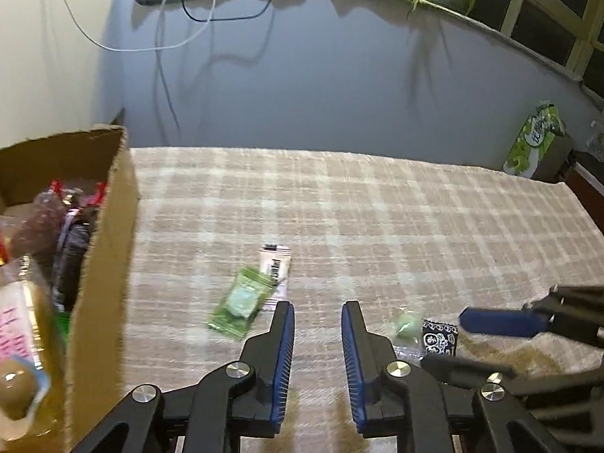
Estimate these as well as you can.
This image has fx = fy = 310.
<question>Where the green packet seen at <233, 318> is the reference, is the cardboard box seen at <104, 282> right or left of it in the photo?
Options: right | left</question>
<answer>left</answer>
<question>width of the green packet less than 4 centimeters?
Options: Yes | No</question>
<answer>Yes</answer>
